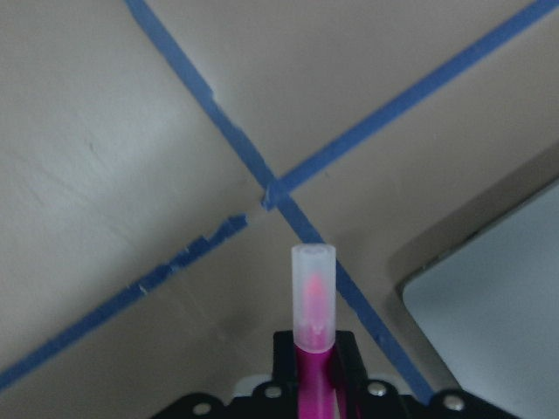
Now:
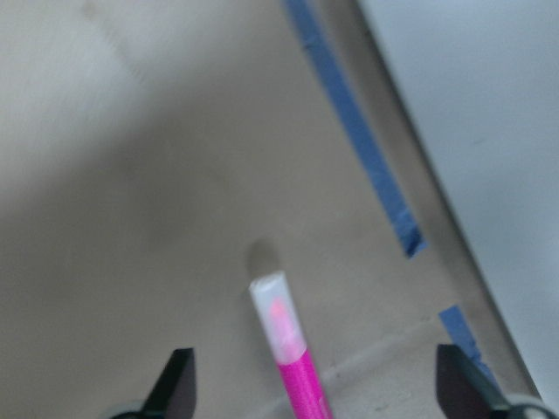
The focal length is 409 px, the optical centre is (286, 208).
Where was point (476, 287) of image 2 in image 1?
out of view
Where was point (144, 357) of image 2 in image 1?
out of view
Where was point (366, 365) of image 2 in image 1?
out of view
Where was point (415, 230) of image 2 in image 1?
out of view
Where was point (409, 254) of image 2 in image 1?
out of view
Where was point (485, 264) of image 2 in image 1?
out of view
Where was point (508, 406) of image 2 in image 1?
on the gripper
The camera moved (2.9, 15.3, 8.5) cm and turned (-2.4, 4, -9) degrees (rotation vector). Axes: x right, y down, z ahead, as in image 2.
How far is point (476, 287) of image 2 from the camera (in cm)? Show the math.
Same point in image 1: out of view, so can't triangulate
Estimated depth ≈ 19.2 cm
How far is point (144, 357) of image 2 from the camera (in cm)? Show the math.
Same point in image 1: out of view, so can't triangulate
Estimated depth ≈ 19.1 cm
